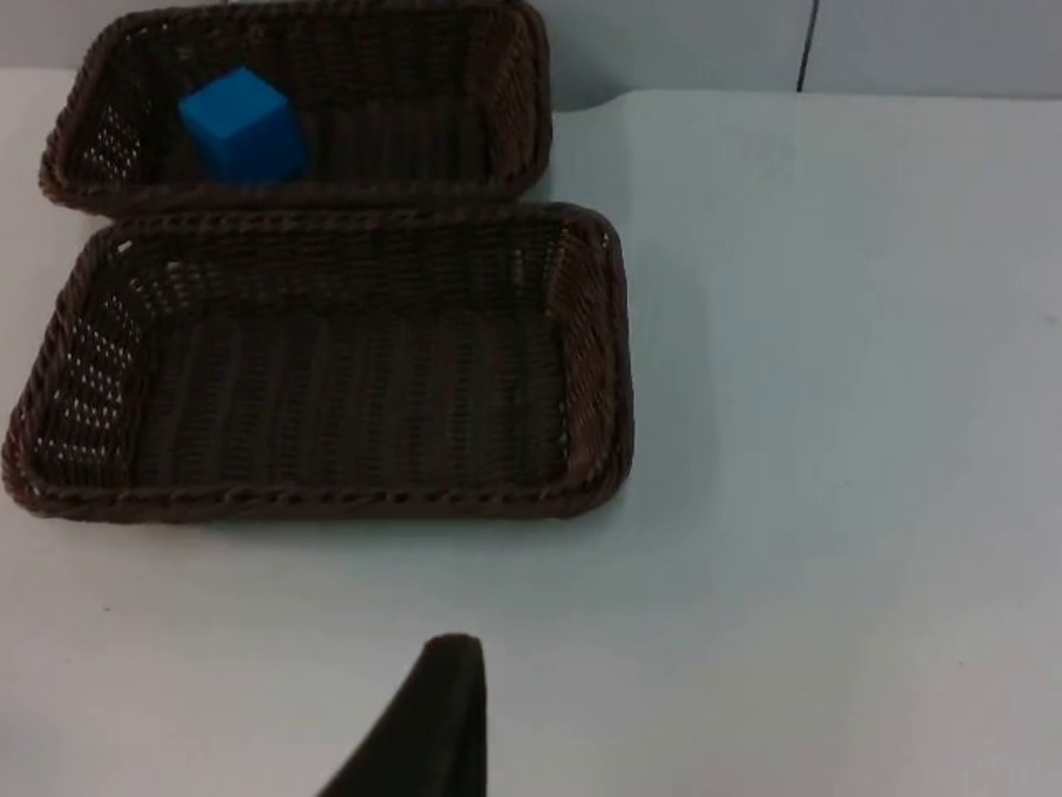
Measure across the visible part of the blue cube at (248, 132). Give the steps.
Physical size ≈ 6.0 cm
Edges: (204, 157), (291, 108)
Size in pixels = √((291 - 204)² + (157 - 108)²) = 100 px
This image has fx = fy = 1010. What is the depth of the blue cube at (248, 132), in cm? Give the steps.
Depth = focal length × physical size / size in pixels = 1010 × 6.0 / 100 = 60.6 cm
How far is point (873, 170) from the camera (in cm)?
64.3
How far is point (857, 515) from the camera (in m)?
0.50
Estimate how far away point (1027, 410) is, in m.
0.53
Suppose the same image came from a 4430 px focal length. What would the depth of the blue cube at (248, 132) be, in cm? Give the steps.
Depth = focal length × physical size / size in pixels = 4430 × 6.0 / 100 = 265.8 cm
